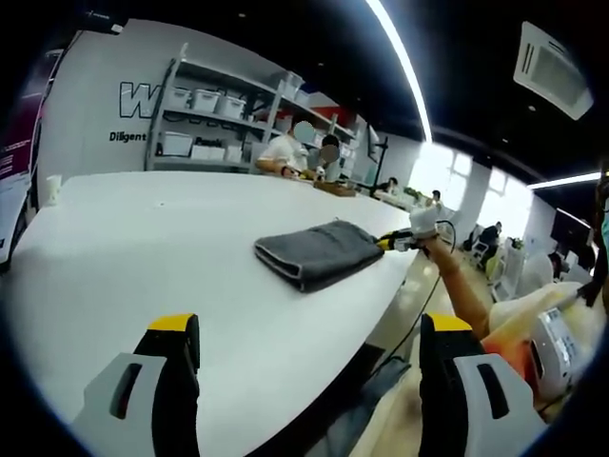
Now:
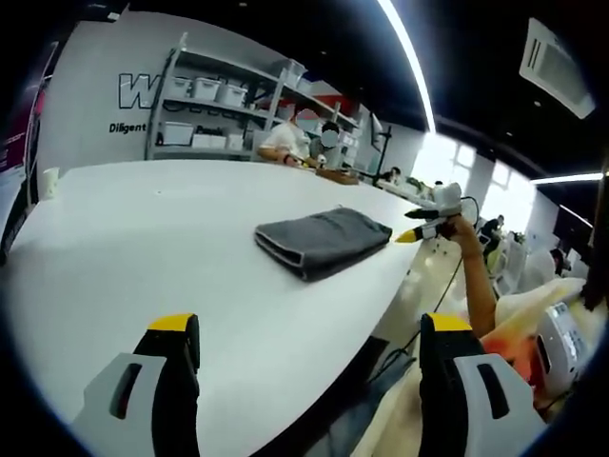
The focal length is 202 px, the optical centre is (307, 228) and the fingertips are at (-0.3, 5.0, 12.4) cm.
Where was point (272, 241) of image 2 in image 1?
[271, 254]
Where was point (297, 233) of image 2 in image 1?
[295, 246]
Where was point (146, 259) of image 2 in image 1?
[149, 269]
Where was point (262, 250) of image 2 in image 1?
[261, 263]
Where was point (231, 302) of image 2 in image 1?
[232, 311]
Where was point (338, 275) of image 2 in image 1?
[334, 286]
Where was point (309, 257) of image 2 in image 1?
[307, 269]
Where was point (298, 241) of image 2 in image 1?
[296, 254]
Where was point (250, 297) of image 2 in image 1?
[250, 307]
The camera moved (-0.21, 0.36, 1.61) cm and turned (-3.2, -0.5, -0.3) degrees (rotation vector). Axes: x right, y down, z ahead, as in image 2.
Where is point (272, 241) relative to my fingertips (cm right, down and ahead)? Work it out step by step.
In image 1: (271, 254)
Lens distortion: small
Without the rotation = (271, 254) rotated by (3.2, 0.5, 0.3) degrees = (273, 242)
Shift in x = 273 - 272 = 1 px, too small to triangulate
Estimated depth ≈ 34.5 cm
Right of the camera = (x - centre x) * depth / focal length = (272 - 307) * 34.5 / 202 = -6.0 cm
Down from the camera = (y - centre y) * depth / focal length = (241 - 228) * 34.5 / 202 = 2.2 cm
Offset = (right, down, depth) - fingertips = (-6.0, 2.2, 34.5) - (-0.3, 5.0, 12.4) = (-5.7, -2.8, 22.1) cm
If I closed now, would that point be between the fingertips? no
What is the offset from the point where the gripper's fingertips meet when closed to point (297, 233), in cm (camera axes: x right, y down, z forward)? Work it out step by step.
In image 1: (295, 246)
Lens distortion: small
Without the rotation = (295, 246) rotated by (3.2, 0.5, 0.3) degrees = (297, 235)
Shift in y = 235 - 233 = 2 px, too small to triangulate
Estimated depth ≈ 38.9 cm
Right of the camera = (x - centre x) * depth / focal length = (297 - 307) * 38.9 / 202 = -1.9 cm
Down from the camera = (y - centre y) * depth / focal length = (233 - 228) * 38.9 / 202 = 1.0 cm
Offset = (right, down, depth) - fingertips = (-1.9, 1.0, 38.9) - (-0.3, 5.0, 12.4) = (-1.6, -4.0, 26.5) cm
If I closed now, would that point be between the fingertips? no
